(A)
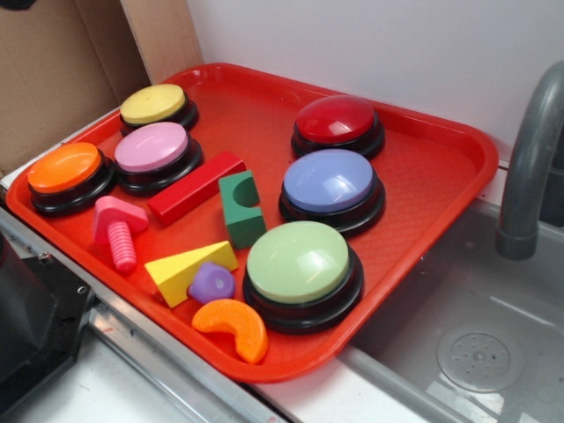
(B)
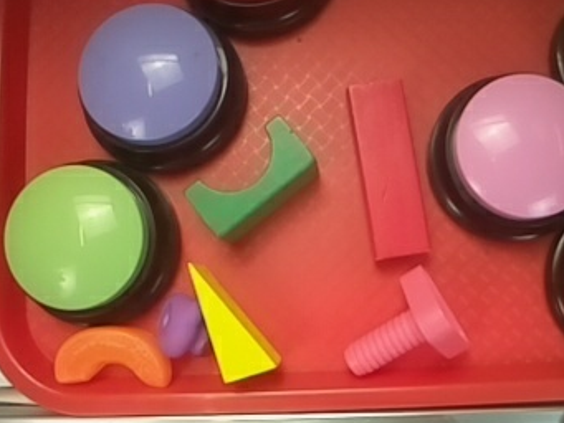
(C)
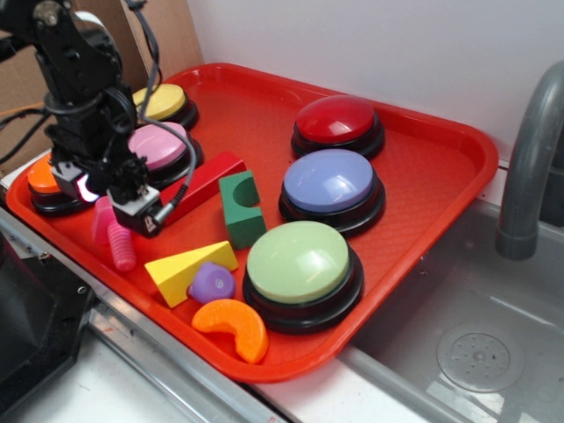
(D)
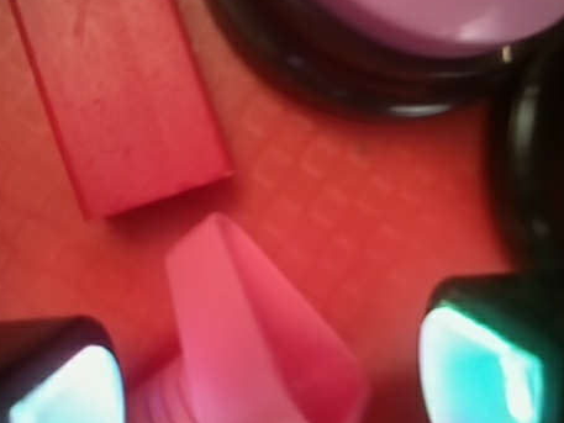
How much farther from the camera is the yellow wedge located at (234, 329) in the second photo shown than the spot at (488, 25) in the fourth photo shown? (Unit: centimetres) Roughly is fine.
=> 19 cm
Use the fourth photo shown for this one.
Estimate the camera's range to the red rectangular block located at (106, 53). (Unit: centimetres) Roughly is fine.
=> 7 cm
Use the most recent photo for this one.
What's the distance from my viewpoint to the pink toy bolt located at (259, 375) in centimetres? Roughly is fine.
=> 5 cm
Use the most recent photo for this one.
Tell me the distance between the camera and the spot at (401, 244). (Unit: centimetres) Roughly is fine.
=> 10 cm
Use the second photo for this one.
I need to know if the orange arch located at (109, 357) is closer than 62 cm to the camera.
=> yep
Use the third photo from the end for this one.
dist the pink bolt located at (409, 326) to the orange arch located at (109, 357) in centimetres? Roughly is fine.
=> 15 cm
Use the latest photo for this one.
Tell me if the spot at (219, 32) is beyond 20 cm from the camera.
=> nope
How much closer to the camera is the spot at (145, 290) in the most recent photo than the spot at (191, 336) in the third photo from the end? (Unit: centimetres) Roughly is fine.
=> 18 cm
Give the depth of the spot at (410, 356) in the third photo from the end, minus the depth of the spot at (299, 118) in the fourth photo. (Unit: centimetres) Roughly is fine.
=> 18 cm
